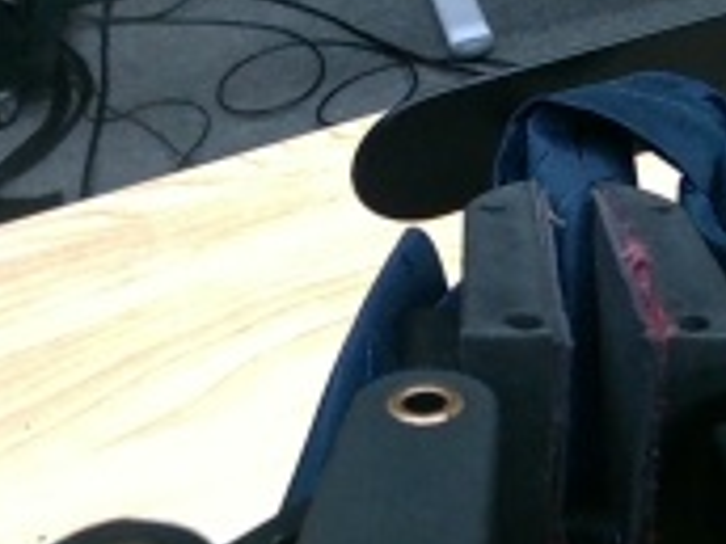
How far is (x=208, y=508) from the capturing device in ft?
1.038

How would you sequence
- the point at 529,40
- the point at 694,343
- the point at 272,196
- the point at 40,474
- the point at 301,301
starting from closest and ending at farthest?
the point at 694,343
the point at 40,474
the point at 301,301
the point at 272,196
the point at 529,40

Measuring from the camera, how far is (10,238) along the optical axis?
0.415m

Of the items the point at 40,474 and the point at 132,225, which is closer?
the point at 40,474

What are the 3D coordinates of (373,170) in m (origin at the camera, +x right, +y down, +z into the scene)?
(0.002, -0.014, 0.127)

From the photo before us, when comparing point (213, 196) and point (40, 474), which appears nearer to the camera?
point (40, 474)

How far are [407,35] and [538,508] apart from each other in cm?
142.3

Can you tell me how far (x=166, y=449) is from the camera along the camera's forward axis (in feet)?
1.094

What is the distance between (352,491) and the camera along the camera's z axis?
6.3 centimetres

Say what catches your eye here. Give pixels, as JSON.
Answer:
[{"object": "bunched blue cloth", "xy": [681, 153]}]

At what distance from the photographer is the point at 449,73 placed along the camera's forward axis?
1.369 metres

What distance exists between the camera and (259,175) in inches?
16.12

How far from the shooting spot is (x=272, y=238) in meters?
0.385

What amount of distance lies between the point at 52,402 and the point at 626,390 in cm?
31.0

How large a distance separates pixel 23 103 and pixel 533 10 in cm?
81.4

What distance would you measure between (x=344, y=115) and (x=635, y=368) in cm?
130.2

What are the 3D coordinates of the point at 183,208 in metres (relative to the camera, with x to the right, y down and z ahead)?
(-0.076, -0.028, 0.406)

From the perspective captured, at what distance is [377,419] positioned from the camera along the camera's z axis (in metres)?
0.070
